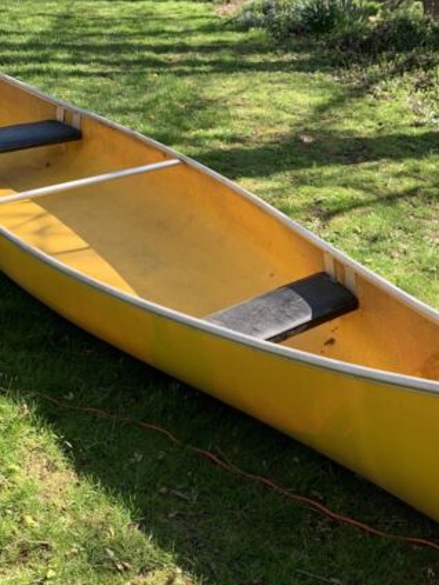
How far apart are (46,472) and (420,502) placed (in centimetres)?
132

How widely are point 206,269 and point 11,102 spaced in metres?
2.54

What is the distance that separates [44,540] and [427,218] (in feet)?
10.7

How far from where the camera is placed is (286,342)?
3154mm

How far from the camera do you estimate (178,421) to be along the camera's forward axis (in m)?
3.10

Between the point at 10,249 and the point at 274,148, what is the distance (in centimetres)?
296

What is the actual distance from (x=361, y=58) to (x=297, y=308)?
6.08 metres

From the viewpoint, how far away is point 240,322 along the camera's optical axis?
2.89 meters

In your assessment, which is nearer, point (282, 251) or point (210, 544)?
point (210, 544)

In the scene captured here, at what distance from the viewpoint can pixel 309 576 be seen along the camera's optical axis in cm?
246

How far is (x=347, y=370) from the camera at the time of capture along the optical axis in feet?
7.55

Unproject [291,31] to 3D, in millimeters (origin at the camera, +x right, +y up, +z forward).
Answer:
(905, 3266, 9474)

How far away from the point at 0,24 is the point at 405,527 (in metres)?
8.37

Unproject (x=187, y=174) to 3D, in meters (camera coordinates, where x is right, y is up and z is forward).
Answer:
(-0.18, 0.67, 4.35)

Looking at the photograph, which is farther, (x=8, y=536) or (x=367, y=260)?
(x=367, y=260)

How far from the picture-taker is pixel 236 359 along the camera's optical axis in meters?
2.67

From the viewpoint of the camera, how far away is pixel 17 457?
9.55 ft

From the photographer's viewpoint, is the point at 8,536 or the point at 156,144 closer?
the point at 8,536

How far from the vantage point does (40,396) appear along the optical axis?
3.21 m

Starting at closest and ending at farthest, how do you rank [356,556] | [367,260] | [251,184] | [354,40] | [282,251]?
[356,556], [282,251], [367,260], [251,184], [354,40]

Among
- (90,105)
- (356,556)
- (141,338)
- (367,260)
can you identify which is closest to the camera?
(356,556)

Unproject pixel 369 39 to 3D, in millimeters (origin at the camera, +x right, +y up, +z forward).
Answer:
(1697, 2874, 8546)

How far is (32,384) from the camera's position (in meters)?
3.28
